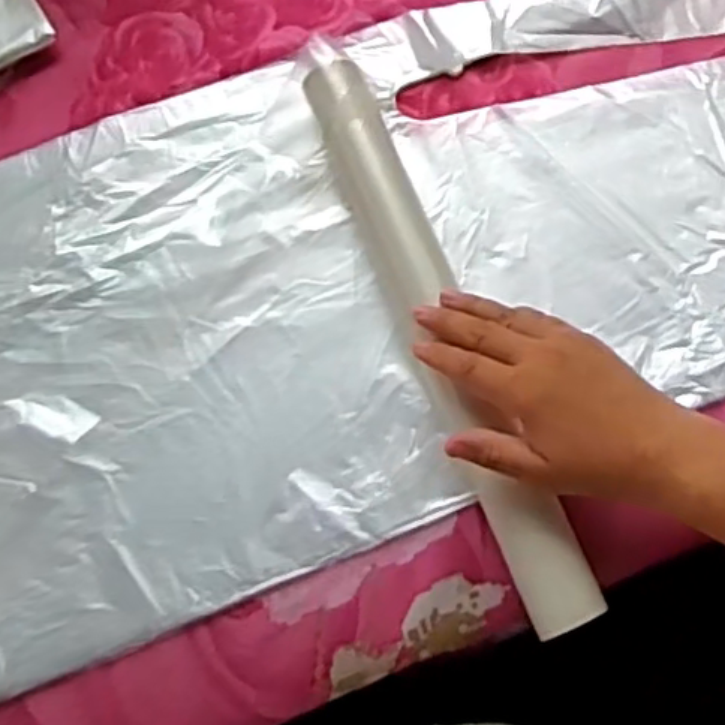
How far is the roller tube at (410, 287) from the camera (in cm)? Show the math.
Opposite edges: (312, 49), (575, 629)
Physical size ≈ 37.2 cm
Apparent size = √((575 - 312)² + (629 - 49)²) = 637 px
Focal length ≈ 880 px
Distance = focal length × physical size / apparent size = 880 × 37.2 / 637 = 51.4 cm
